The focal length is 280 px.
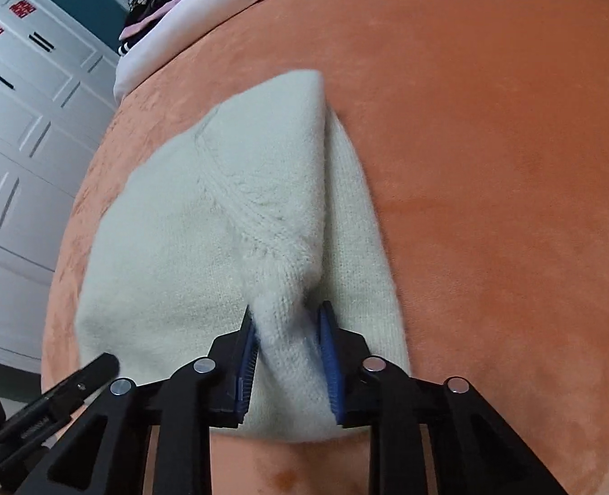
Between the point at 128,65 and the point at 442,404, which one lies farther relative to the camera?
the point at 128,65

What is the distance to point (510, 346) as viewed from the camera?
103mm

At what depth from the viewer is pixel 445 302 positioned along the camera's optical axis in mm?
128

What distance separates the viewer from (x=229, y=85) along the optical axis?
341mm

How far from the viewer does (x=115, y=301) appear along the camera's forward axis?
14.0 centimetres

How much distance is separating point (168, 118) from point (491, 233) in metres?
0.494

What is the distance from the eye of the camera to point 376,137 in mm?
186

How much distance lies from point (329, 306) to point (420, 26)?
314 millimetres

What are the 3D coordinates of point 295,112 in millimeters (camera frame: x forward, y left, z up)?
(140, 4, 74)

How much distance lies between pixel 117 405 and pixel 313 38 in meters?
0.406

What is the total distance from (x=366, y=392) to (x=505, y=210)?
0.127 metres

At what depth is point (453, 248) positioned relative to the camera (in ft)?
0.444

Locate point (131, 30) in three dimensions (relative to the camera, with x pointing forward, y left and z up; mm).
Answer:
(629, 613, 790)

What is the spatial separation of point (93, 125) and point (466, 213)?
184.7 cm

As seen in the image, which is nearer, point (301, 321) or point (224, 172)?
point (301, 321)

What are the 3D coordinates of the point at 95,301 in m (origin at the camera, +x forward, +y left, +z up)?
(0.147, 0.140, -0.037)

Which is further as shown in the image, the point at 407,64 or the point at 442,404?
the point at 407,64

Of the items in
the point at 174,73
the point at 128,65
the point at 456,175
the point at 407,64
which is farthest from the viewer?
the point at 128,65

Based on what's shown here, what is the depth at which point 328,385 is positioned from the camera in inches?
3.07

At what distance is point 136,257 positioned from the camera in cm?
14.7

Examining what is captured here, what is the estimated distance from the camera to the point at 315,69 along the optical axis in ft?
0.848

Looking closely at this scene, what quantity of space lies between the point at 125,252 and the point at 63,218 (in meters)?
1.340

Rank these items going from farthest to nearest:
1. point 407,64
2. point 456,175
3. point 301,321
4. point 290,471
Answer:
point 407,64 > point 456,175 > point 290,471 > point 301,321
